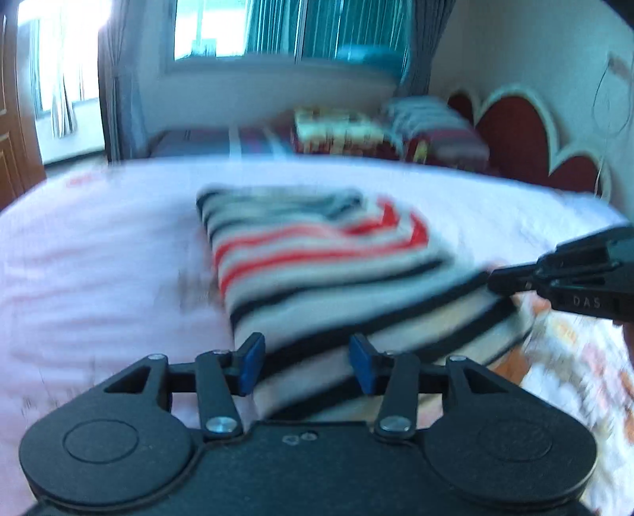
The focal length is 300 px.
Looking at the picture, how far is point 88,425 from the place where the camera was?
0.050 metres

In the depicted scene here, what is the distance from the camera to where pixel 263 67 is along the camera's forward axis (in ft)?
4.809

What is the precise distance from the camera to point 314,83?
5.211ft

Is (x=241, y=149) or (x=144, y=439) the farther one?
(x=241, y=149)

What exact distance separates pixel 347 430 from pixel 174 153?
59.53 inches

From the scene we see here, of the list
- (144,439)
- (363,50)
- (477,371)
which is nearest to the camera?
(144,439)

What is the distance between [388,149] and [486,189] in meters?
0.852

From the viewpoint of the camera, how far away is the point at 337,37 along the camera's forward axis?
153.3cm

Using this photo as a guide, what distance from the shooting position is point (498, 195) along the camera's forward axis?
0.530 meters

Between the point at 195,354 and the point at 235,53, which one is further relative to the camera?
the point at 235,53

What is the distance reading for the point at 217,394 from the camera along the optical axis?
0.074 metres

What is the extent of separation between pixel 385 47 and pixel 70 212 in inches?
88.45

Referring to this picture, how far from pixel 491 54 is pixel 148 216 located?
7.262ft

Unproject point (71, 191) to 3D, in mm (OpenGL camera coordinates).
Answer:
(-394, 131, -357)

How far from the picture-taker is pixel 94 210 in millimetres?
320

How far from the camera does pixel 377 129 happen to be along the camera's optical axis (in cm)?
133.9

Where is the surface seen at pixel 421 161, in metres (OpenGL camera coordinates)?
(0.571, 0.554, -1.350)

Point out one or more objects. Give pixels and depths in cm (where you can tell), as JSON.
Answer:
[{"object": "pink bedspread", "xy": [99, 258], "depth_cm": 25.4}, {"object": "red heart-shaped headboard", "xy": [534, 131], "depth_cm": 114.2}, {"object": "folded striped knit garment", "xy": [317, 269]}, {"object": "folded blanket", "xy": [336, 127], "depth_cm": 131.9}]
